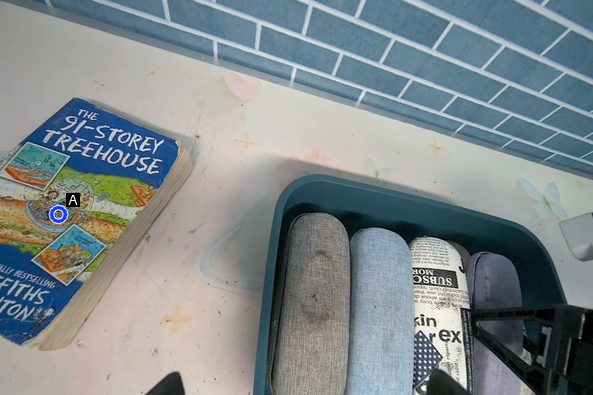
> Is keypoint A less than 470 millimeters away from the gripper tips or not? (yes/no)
yes
